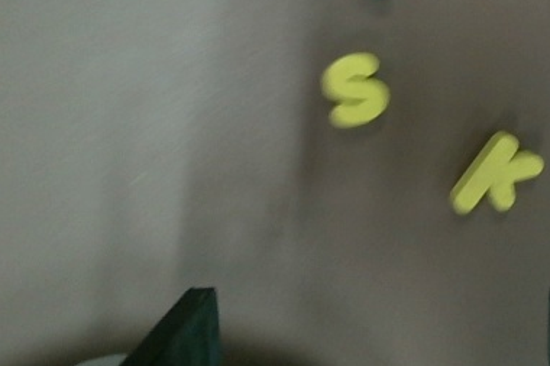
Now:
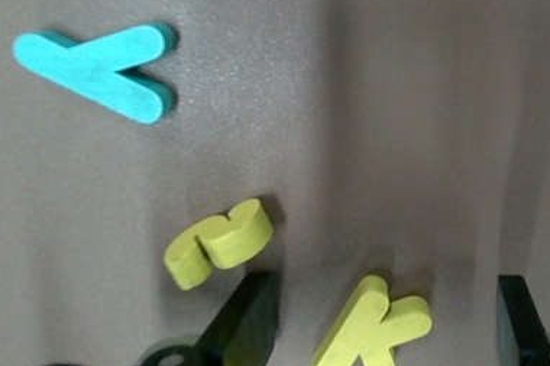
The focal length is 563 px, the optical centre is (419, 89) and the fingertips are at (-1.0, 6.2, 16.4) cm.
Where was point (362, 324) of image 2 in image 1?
[497, 161]
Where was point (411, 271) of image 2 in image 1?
[527, 132]
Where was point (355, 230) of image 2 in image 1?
[496, 96]
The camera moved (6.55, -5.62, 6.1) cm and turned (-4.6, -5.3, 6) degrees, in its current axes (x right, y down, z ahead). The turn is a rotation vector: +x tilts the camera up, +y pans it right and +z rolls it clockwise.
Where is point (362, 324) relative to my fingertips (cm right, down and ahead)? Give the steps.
In image 1: (497, 161)
Lens distortion: small
Corrected for the turn = (497, 161) rotated by (4.6, 5.3, -6) degrees = (555, 105)
Parallax in y = 105 - 324 = -219 px
Pixels from centre = 105 - 89 = 16 px
Depth = (focal length * move down - pixels from centre * move ahead) / parallax = (563 * (-5.62) - 16 * 6.1) / (-219) = (-3164.06 - 97.6) / (-219) = -3261.66 / (-219) = 14.9 cm
Right of the camera = (x - centre x) * depth / focal length = (362 - 419) * 14.9 / 563 = -1.5 cm
Down from the camera = (y - centre y) * depth / focal length = (324 - 89) * 14.9 / 563 = 6.2 cm
Offset = (right, down, depth) - fingertips = (-1.5, 6.2, 14.9) - (-1.0, 6.2, 16.4) = (-0.5, 0.0, -1.5) cm
If I closed now, would that point be between the fingertips? yes
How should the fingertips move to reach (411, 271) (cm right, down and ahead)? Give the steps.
In image 1: (527, 132)
Lens distortion: small
Corrected for the turn = (527, 132) rotated by (4.6, 5.3, -6) degrees = (583, 73)
Parallax in y = 73 - 271 = -198 px
Pixels from centre = 73 - 89 = -16 px
Depth = (focal length * move down - pixels from centre * move ahead) / parallax = (563 * (-5.62) - (-16) * 6.1) / (-198) = (-3164.06 - (-97.6)) / (-198) = -3066.46 / (-198) = 15.5 cm
Right of the camera = (x - centre x) * depth / focal length = (411 - 419) * 15.5 / 563 = -0.2 cm
Down from the camera = (y - centre y) * depth / focal length = (271 - 89) * 15.5 / 563 = 5.0 cm
Offset = (right, down, depth) - fingertips = (-0.2, 5.0, 15.5) - (-1.0, 6.2, 16.4) = (0.8, -1.2, -0.9) cm
If I closed now, would that point be between the fingertips? maybe
